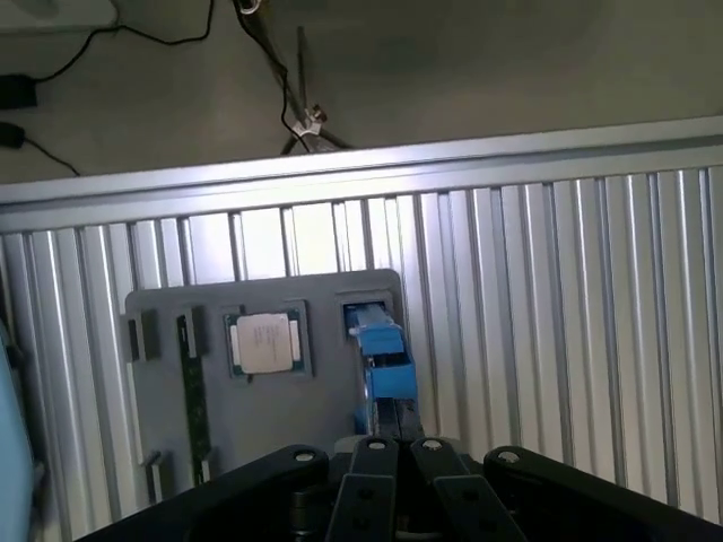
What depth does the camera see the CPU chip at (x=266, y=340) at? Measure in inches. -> 12.5
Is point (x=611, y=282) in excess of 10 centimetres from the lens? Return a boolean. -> True
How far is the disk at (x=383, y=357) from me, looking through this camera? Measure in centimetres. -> 18.1
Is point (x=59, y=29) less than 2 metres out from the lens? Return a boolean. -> True
